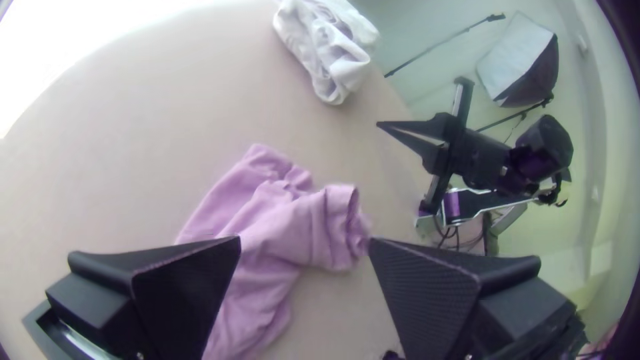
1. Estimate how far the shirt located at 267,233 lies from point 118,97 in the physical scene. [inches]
9.8 in
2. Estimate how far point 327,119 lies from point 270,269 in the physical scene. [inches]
10.5 in
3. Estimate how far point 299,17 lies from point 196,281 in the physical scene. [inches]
15.4 in
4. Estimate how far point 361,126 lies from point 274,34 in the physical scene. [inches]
10.0 in
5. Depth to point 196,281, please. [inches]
2.7 in
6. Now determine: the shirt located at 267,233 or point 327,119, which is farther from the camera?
point 327,119
